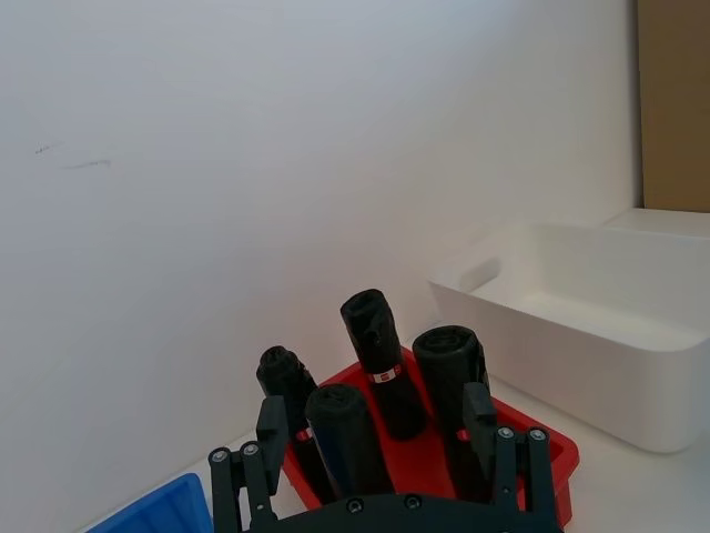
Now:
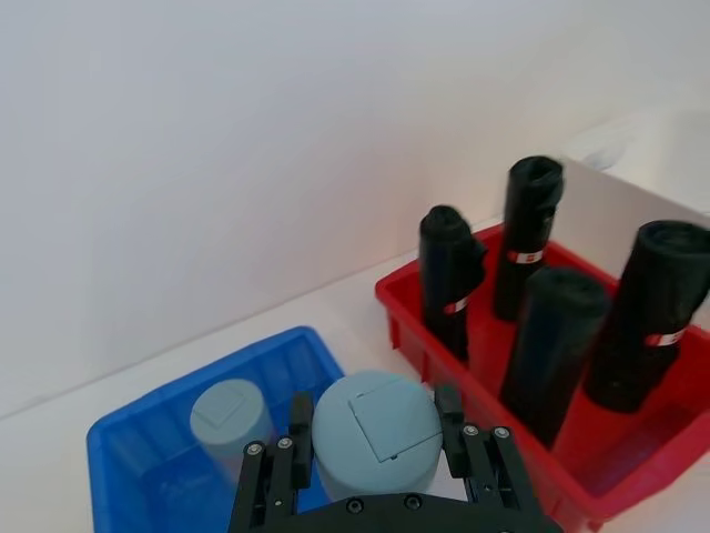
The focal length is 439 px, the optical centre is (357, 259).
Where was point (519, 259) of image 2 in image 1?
[376, 379]
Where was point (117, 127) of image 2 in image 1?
[28, 328]
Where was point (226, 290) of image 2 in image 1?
[147, 451]
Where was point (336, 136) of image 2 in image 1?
[223, 301]
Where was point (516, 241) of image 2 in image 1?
[366, 364]
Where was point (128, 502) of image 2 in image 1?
out of view
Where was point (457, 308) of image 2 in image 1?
[309, 434]
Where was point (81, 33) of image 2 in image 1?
out of view
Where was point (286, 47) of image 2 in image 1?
[163, 244]
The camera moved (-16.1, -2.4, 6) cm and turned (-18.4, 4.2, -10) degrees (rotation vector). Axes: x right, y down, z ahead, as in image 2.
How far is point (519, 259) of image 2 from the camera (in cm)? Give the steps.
Same point in image 1: (376, 379)
Lens distortion: small
With the camera's turn undone = (376, 379) rotated by (18.4, -4.2, 10) degrees = (335, 234)
Parallax in x = 335 - 519 = -184 px
Pixels from centre = 335 - 357 = -22 px
Depth = (focal length * move right - pixels from centre * move ahead) / parallax = (439 * (-16.1) - (-22) * 6) / (-184) = (-7067.9 - (-132)) / (-184) = -6935.9 / (-184) = 37.7 cm
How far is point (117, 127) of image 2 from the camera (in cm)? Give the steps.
Same point in image 1: (28, 328)
Lens distortion: small
With the camera's turn undone = (28, 328) rotated by (18.4, -4.2, 10) degrees = (-29, 120)
Parallax in x = -29 - 117 = -146 px
Pixels from centre = -29 - 357 = -386 px
Depth = (focal length * move right - pixels from centre * move ahead) / parallax = (439 * (-16.1) - (-386) * 6) / (-146) = (-7067.9 - (-2316)) / (-146) = -4751.9 / (-146) = 32.5 cm
